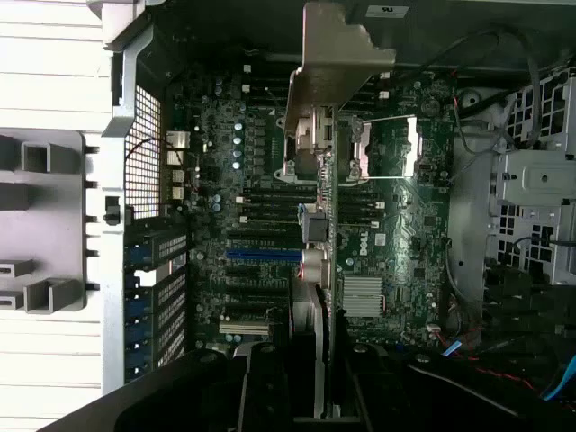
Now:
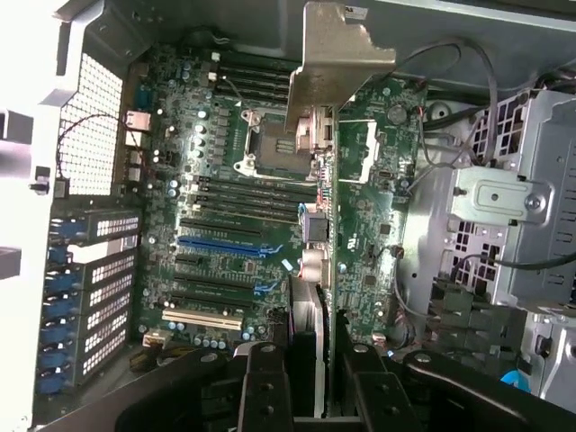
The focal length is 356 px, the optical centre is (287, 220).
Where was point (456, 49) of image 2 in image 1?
[495, 36]
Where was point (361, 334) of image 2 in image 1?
[415, 327]
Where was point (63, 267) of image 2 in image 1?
[132, 293]
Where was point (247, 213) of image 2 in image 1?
[291, 220]
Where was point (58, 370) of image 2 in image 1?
hidden
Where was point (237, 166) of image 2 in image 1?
[277, 175]
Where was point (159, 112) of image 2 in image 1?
[196, 128]
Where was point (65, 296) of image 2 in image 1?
[136, 321]
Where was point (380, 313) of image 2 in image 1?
[433, 304]
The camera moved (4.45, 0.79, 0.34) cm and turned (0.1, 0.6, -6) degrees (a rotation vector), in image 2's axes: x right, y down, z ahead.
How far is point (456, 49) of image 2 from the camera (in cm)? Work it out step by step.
Same point in image 1: (495, 36)
Lens distortion: small
Without the rotation = (495, 36) rotated by (-0.1, -0.6, 6) degrees = (508, 60)
Disparity in x = 508 - 456 = 52 px
Pixels from centre = 508 - 287 = 221 px
Depth = (focal length × move right - pixels from centre × move ahead) / disparity = (356 × 4.45 - 221 × 0.34) / 52 = (1584.2 - 75.14) / 52 = 1509.06 / 52 = 29.0 cm
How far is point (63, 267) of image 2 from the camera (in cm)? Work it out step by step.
Same point in image 1: (132, 293)
Lens distortion: small
Without the rotation = (132, 293) rotated by (-0.1, -0.6, 6) degrees = (121, 277)
Disparity in x = 121 - 63 = 58 px
Pixels from centre = 121 - 287 = -166 px
Depth = (focal length × move right - pixels from centre × move ahead) / disparity = (356 × 4.45 - (-166) × 0.34) / 58 = (1584.2 - (-56.44)) / 58 = 1640.64 / 58 = 28.3 cm
